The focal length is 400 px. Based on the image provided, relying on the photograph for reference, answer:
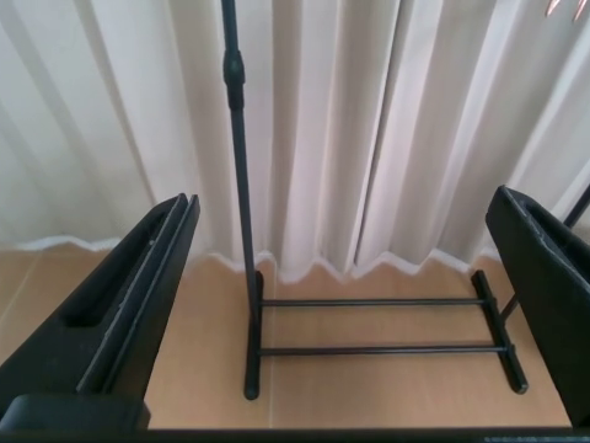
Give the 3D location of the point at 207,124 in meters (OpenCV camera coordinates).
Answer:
(-0.216, -0.237, 0.997)

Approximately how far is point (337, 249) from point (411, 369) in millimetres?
428

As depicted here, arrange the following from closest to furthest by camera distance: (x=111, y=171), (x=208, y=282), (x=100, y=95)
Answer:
1. (x=100, y=95)
2. (x=111, y=171)
3. (x=208, y=282)

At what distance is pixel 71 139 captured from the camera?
109.6 cm

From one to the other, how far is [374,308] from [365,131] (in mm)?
608

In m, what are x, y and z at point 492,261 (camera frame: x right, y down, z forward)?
(0.723, 0.147, 1.440)

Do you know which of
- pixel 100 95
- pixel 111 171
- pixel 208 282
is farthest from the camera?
pixel 208 282

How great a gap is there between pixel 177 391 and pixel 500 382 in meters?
0.92

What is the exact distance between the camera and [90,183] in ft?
4.06

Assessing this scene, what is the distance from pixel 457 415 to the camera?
1.06 metres

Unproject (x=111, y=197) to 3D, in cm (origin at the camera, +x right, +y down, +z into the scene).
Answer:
(-55.4, -7.2, 123.2)

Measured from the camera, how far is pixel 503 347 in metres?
1.17

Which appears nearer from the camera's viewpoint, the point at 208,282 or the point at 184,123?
the point at 184,123

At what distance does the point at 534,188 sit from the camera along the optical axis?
1210 mm

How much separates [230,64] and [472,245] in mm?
1056

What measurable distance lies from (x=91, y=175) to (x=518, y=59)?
1173mm

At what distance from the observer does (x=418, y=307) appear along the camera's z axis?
1.30 metres

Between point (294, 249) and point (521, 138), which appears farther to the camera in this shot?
point (294, 249)

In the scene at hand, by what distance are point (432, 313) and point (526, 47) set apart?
31.77 inches

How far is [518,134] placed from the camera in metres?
1.02

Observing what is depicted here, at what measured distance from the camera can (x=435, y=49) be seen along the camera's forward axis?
2.922 feet

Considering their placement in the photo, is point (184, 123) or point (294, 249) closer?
point (184, 123)

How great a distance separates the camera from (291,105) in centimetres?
92.5
